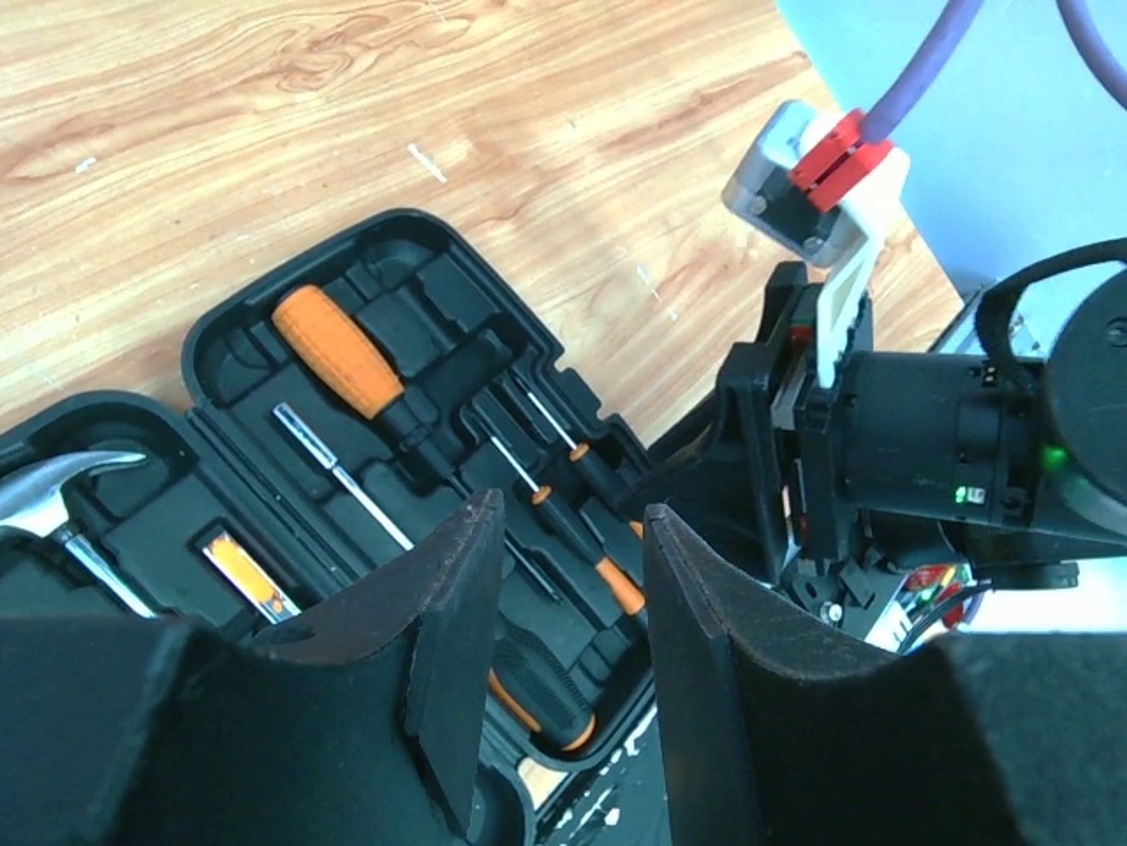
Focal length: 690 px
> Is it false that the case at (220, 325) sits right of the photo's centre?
Yes.
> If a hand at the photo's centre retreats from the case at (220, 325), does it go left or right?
Right.
